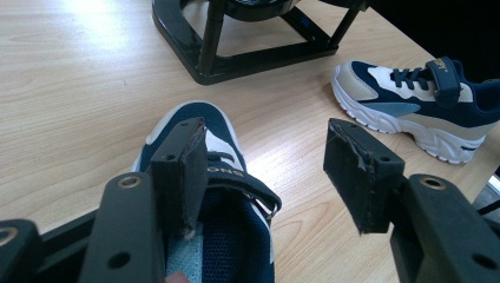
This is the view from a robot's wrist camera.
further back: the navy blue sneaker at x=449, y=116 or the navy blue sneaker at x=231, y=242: The navy blue sneaker at x=449, y=116
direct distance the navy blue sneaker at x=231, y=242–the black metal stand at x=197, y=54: 23.4cm
